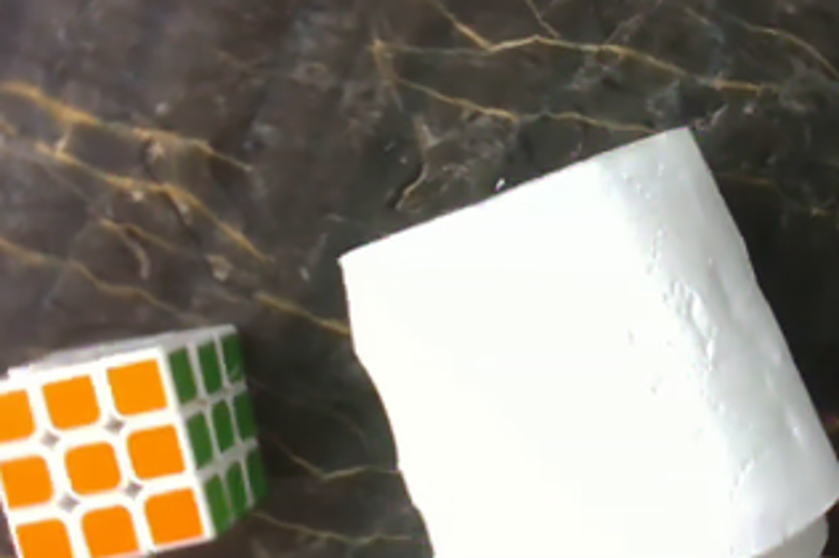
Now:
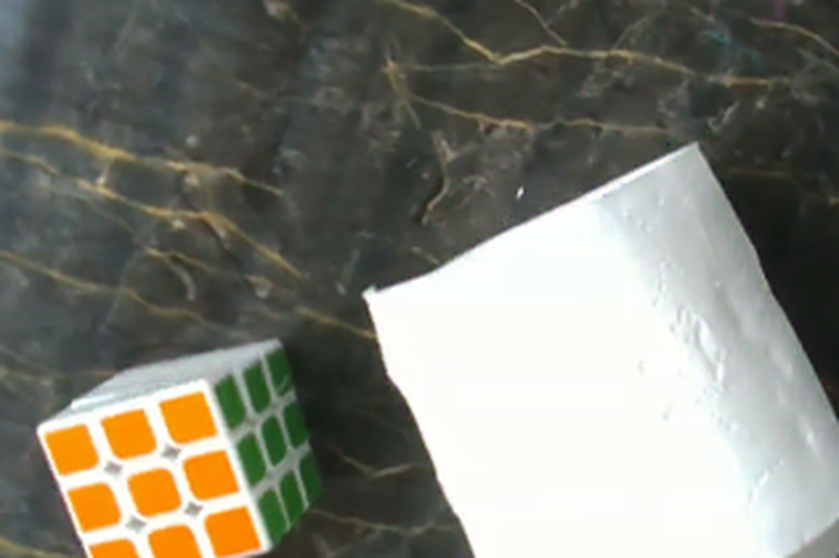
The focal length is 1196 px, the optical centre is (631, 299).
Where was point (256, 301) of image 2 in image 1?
[213, 283]
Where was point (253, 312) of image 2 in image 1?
[209, 294]
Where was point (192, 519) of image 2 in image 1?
[131, 500]
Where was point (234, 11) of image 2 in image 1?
out of view
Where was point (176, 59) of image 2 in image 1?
[155, 23]
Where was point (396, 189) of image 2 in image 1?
[373, 173]
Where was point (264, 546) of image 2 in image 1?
[206, 534]
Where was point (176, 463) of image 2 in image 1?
[119, 437]
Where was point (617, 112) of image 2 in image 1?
[604, 108]
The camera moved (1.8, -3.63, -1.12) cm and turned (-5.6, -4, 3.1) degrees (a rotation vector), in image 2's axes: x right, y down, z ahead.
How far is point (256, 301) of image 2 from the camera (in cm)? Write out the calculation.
Match in image 1: (213, 283)
Lens distortion: small
Without the rotation = (213, 283) rotated by (5.6, 4, -3.1) degrees = (299, 187)
Disparity in y = 187 - 301 = -114 px
Pixels from centre = 187 - 299 = -112 px
Depth = (focal length * move down - pixels from centre * move ahead) / disparity = (1196 * (-3.63) - (-112) * (-1.12)) / (-114) = (-4341.48 - 125.44) / (-114) = -4466.92 / (-114) = 39.2 cm
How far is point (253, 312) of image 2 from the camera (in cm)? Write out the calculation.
Match in image 1: (209, 294)
Lens distortion: small
Without the rotation = (209, 294) rotated by (5.6, 4, -3.1) degrees = (296, 198)
Disparity in y = 198 - 312 = -114 px
Pixels from centre = 198 - 299 = -101 px
Depth = (focal length * move down - pixels from centre * move ahead) / disparity = (1196 * (-3.63) - (-101) * (-1.12)) / (-114) = (-4341.48 - 113.12) / (-114) = -4454.6 / (-114) = 39.1 cm
